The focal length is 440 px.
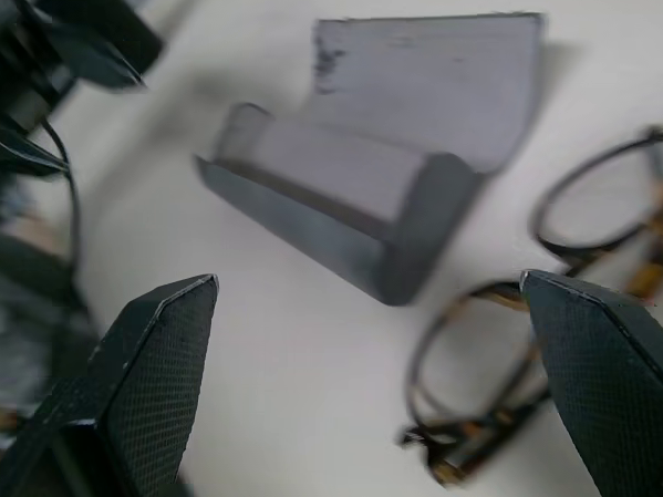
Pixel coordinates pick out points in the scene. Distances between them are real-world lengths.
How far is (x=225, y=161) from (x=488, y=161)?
17.8cm

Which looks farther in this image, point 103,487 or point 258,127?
point 258,127

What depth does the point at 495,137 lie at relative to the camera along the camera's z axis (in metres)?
0.187

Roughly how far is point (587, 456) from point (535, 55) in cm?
16.9

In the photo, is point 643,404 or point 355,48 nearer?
point 643,404

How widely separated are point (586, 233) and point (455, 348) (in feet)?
0.192

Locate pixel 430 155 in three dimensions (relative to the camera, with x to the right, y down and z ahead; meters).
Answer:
(0.040, -0.037, 0.176)

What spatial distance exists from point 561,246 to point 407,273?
55 millimetres

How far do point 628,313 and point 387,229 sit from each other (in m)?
0.111

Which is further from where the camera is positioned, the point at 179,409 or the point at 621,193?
the point at 621,193

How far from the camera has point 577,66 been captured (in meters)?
0.179

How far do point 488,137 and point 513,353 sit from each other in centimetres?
9.6

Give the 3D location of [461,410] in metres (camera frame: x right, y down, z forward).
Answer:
(0.042, 0.053, 0.142)

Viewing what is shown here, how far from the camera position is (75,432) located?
0.172 ft

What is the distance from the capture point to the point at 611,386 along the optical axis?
6.9 centimetres

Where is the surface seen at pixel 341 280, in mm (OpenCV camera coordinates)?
(4, 15, 198)

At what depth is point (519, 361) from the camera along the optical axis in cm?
13.8

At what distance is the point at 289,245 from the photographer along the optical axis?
0.231m

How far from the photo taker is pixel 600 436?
7.2cm

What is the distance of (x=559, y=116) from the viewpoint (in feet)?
0.568

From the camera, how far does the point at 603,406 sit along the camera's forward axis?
0.233 ft

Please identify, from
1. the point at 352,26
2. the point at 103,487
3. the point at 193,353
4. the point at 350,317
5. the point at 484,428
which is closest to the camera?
the point at 103,487

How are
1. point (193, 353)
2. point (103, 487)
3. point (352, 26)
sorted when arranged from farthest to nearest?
1. point (352, 26)
2. point (193, 353)
3. point (103, 487)
